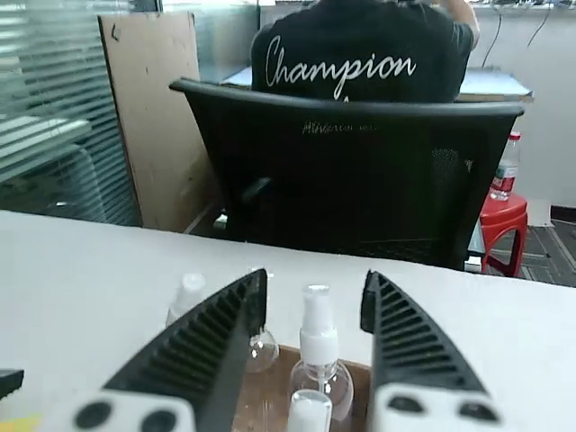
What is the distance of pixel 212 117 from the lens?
1.846 ft

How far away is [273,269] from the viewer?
508 millimetres

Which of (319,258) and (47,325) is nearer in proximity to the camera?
(47,325)

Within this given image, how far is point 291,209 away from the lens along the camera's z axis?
2.224 ft

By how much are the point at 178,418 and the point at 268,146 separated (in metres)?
0.525

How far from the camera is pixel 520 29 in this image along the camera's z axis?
67.26 inches

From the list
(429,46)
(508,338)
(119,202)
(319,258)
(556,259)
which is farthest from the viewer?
(556,259)

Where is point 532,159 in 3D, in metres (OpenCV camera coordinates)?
(1.120, -0.267, 1.920)

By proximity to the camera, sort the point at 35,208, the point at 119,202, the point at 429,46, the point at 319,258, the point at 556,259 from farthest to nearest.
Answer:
1. the point at 556,259
2. the point at 119,202
3. the point at 35,208
4. the point at 429,46
5. the point at 319,258

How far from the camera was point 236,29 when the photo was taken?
176.0cm

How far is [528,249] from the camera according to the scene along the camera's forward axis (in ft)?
5.966

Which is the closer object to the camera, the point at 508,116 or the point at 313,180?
the point at 508,116

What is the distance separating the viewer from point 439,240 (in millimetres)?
670

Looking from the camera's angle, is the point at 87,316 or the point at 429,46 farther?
the point at 429,46

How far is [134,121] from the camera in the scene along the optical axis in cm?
111.7

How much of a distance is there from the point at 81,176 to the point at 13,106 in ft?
0.778

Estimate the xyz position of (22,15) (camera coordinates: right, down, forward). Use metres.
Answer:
(-0.564, -0.415, 0.831)

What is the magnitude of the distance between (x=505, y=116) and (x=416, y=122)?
3.87 inches

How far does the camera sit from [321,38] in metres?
0.759

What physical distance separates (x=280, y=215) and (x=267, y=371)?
0.415 m

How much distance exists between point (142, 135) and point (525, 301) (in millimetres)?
1040

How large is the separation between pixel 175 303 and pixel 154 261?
292 millimetres

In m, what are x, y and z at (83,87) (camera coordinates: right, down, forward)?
(-0.524, -0.319, 1.011)
